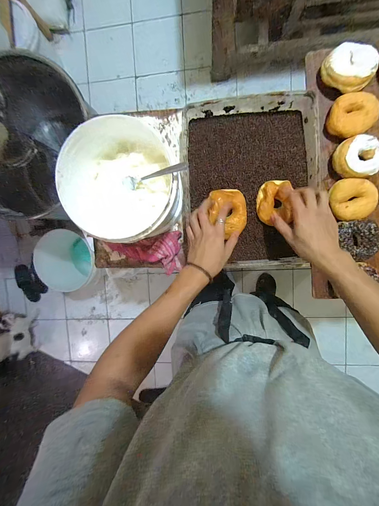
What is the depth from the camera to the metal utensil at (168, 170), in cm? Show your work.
Edge pixels: (122, 184), (188, 167)
Real span across the line of sight ≈ 12.8 cm
Span in pixels = √((188 − 122)² + (184 − 167)²) = 68 px
Focal length ≈ 210 px
Depth = focal length × real span / span in pixels = 210 × 12.8 / 68 = 39.5 cm
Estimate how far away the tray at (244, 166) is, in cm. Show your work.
Edge pixels: (248, 96), (248, 266)
Real span across the line of sight ≈ 38.7 cm
Span in pixels = 266 − 96 = 170 px
Depth = focal length × real span / span in pixels = 210 × 38.7 / 170 = 47.8 cm
